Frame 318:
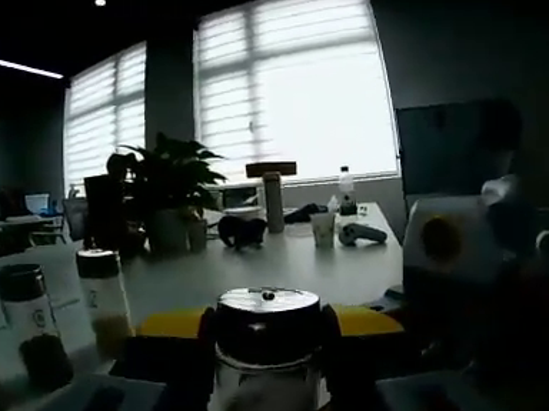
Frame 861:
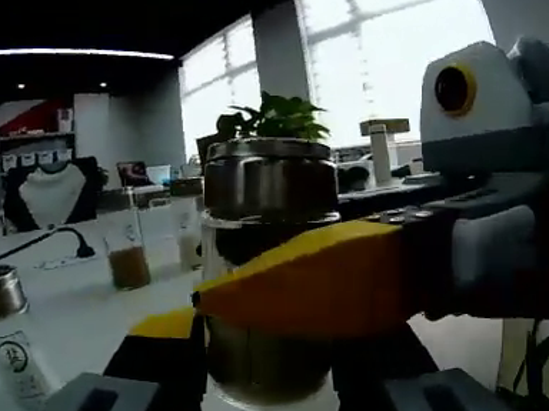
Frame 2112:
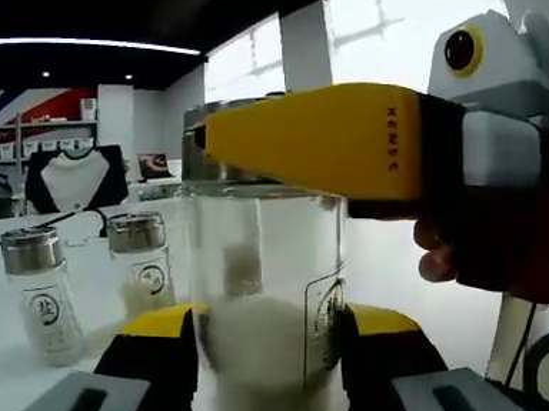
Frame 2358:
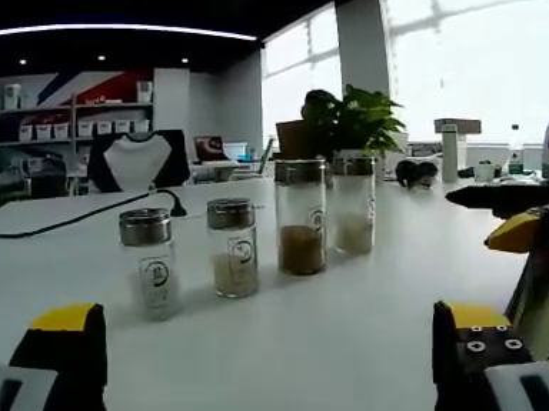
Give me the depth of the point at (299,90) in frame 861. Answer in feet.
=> Around 8.9 feet
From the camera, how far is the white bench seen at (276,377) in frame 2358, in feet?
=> Around 0.5 feet
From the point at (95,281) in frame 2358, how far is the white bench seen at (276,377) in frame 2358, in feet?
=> Around 0.8 feet
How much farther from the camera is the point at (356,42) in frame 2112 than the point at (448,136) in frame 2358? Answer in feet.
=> 4.6 feet
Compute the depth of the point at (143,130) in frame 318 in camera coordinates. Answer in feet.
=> Around 9.5 feet
